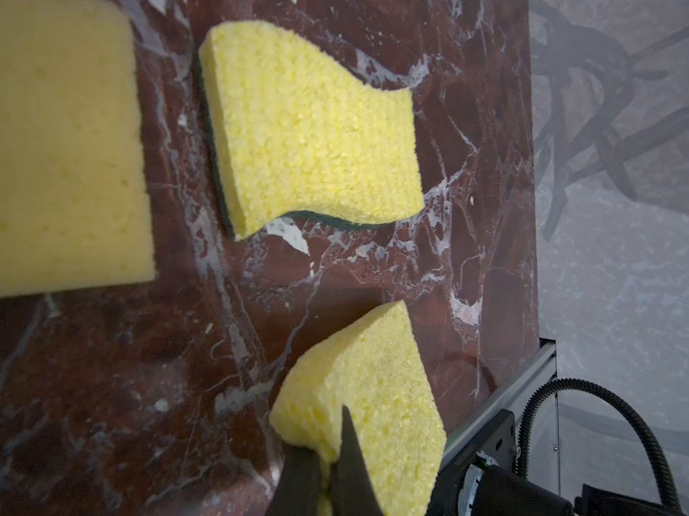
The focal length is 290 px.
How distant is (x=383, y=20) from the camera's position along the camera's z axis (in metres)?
0.186

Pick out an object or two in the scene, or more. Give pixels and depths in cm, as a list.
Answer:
- yellow foam sponge (375, 393): 11.2 cm

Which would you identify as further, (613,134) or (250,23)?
(613,134)

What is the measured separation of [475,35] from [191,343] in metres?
0.343

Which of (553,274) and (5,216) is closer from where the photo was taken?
(5,216)

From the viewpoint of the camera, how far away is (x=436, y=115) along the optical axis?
23.1 centimetres

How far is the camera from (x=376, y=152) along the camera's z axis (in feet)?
0.470

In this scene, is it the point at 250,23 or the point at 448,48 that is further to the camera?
the point at 448,48

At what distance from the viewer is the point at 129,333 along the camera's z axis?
9.0 centimetres

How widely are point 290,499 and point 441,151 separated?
23.4cm

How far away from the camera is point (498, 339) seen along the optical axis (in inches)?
12.35

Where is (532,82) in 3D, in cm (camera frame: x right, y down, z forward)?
(29.3, -25.7, 47.4)

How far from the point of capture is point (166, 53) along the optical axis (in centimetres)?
9.8

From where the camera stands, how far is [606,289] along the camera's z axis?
42.7 centimetres

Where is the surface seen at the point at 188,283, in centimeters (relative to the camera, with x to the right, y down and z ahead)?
(-5.7, 0.9, 10.3)

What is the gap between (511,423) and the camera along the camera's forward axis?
11.85 inches

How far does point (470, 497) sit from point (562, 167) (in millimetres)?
439

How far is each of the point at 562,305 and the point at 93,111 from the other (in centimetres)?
56.5
